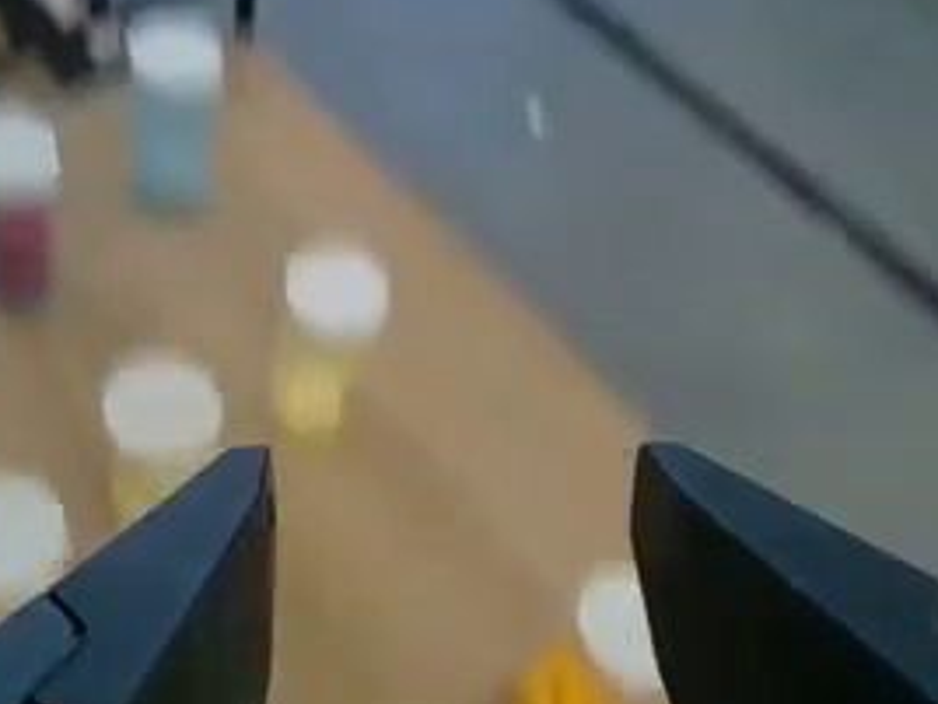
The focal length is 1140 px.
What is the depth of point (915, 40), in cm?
223.6
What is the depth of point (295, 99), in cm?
40.6
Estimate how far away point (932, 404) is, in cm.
168.9
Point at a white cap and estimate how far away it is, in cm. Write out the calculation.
Location: (337, 281)
Opposite edges: (288, 292), (386, 292)
Span in the image = 386 - 288 = 98 px
Physical span ≈ 2.4 cm
Distance from the camera = focal length × physical span / span in the image = 1140 × 2.4 / 98 = 27.9 cm
